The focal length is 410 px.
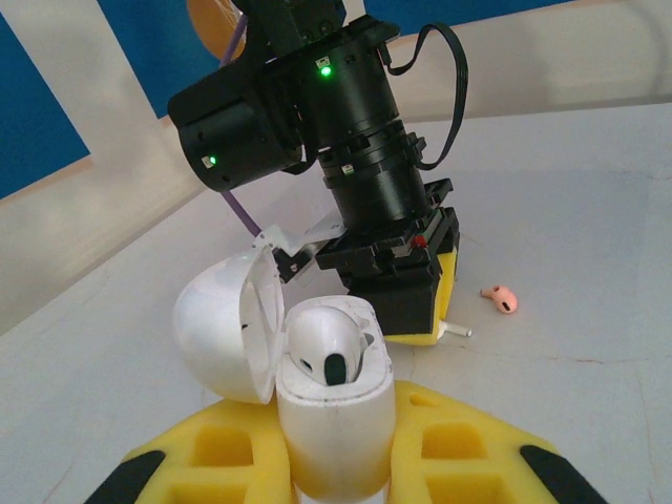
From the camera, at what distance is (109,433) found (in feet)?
1.03

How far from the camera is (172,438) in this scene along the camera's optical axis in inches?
2.55

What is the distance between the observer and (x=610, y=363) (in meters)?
0.25

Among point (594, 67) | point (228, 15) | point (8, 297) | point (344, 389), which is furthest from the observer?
point (228, 15)

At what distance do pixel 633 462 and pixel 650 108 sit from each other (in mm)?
472

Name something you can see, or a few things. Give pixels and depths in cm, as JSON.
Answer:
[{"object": "white charging case", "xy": [334, 410], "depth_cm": 6.0}]

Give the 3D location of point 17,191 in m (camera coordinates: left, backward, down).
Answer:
(0.402, -0.514, -0.075)

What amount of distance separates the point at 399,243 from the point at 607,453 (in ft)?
0.50

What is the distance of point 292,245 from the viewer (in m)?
0.30

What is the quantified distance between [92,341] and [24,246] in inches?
8.13

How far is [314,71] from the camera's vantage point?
0.22 meters

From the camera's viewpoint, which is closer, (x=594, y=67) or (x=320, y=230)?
(x=320, y=230)

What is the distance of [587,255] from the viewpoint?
329mm

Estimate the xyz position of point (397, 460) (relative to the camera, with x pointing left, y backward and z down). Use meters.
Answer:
(-0.009, -0.060, 0.031)

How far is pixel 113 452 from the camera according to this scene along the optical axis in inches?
11.75

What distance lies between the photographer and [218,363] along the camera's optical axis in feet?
0.21

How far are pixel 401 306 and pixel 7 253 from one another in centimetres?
52.0

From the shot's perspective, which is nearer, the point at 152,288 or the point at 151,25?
the point at 152,288
